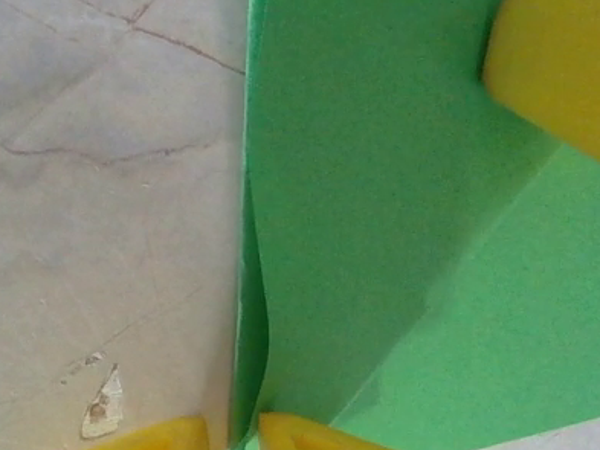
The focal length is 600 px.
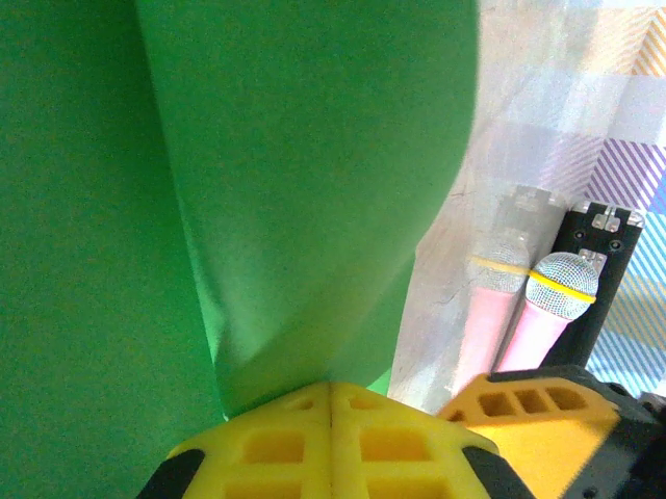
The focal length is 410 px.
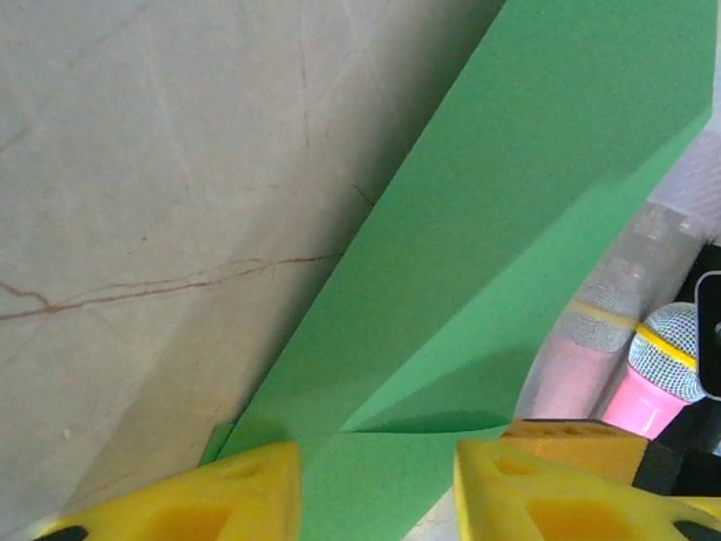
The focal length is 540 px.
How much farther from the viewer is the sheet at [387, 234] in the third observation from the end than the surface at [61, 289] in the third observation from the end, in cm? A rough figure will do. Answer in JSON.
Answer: {"estimate_cm": 2}
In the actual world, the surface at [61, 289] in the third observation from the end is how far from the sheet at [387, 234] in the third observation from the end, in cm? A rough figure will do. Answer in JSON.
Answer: {"estimate_cm": 5}
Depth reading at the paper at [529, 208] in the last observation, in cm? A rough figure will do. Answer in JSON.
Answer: {"estimate_cm": 11}
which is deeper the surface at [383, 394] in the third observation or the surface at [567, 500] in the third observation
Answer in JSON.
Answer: {"estimate": "surface at [383, 394] in the third observation"}
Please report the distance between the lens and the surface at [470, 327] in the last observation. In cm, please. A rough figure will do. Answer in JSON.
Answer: {"estimate_cm": 12}
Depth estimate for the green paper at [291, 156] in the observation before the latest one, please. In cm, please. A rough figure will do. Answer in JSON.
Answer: {"estimate_cm": 6}
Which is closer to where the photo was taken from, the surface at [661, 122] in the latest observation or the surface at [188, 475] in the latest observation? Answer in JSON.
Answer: {"estimate": "surface at [188, 475] in the latest observation"}
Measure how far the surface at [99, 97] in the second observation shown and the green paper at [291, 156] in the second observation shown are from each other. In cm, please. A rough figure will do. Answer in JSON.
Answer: {"estimate_cm": 3}
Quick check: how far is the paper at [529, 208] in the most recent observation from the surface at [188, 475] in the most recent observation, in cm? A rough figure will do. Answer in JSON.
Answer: {"estimate_cm": 8}
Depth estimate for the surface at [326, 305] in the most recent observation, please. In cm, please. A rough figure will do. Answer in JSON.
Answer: {"estimate_cm": 8}
